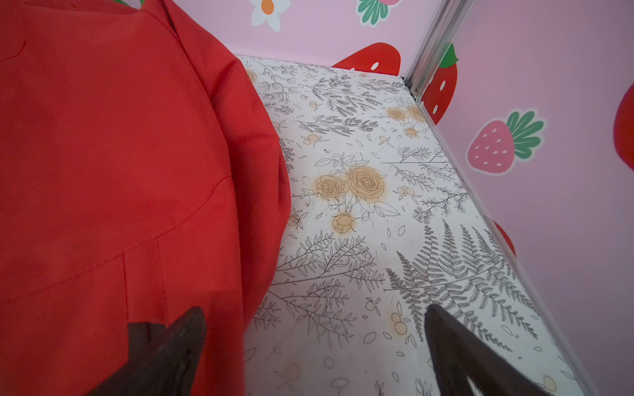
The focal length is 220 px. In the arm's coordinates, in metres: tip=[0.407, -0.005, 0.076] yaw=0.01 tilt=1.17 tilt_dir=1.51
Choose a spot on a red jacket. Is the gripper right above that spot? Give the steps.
Red jacket: at (142, 160)
Going straight down, the gripper lands at: (298, 347)
Offset right in the picture ≈ -0.100 m
Offset up in the picture ≈ 0.072 m
Picture right, in the arm's axes = (cos(yaw), sin(yaw)) = (cos(0.01), sin(0.01)) = (1.000, 0.010)
Picture up, in the arm's axes = (-sin(yaw), cos(yaw)) = (-0.010, 1.000)
Move = offset right × picture right + offset up × picture up = -0.100 × (1.000, 0.010) + 0.072 × (-0.010, 1.000) = (-0.101, 0.071) m
New position = tip + move = (0.407, -0.005) + (-0.101, 0.071) = (0.306, 0.066) m
Distance to move = √((-0.101)² + 0.071²) = 0.123 m
Lined up (within 0.02 m)? 0.123 ≥ 0.02, so no
